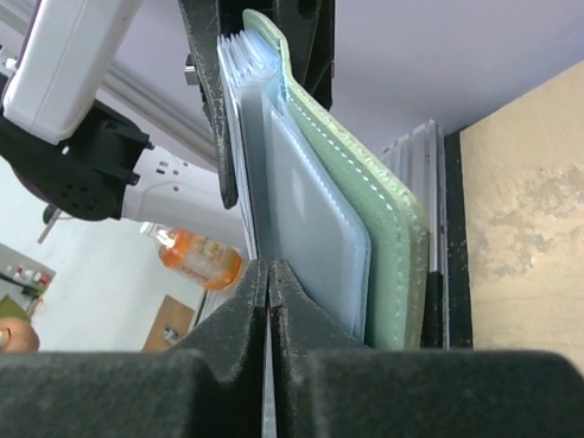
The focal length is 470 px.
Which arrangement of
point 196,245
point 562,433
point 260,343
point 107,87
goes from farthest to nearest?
1. point 196,245
2. point 107,87
3. point 260,343
4. point 562,433

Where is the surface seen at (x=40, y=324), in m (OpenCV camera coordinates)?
(-1.397, 0.587, 2.516)

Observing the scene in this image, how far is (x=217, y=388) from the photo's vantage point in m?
0.042

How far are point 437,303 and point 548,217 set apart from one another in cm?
14.2

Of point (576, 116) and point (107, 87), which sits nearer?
point (576, 116)

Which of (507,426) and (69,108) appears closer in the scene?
(507,426)

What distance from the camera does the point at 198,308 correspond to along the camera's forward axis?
306.9 cm

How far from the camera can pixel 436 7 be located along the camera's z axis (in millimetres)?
572

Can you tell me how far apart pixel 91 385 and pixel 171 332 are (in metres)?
3.067

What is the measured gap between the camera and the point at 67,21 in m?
0.305

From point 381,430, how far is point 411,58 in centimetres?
66.2

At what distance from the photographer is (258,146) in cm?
14.6

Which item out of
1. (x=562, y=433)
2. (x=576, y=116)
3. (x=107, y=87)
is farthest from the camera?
(x=107, y=87)

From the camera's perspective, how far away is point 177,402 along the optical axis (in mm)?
32

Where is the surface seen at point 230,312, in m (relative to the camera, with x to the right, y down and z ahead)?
(-0.013, 0.019, 0.097)

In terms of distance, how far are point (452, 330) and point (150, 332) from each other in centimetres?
264.0

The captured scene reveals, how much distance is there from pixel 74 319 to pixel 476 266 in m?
2.613

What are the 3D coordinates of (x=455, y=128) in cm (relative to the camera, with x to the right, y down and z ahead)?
(24.4, -13.5, 70.7)

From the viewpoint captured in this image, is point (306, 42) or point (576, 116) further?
point (576, 116)

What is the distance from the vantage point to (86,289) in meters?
2.701

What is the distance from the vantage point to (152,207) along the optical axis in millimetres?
433

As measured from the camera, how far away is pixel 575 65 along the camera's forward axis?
548 millimetres

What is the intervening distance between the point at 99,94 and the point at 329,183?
715 mm
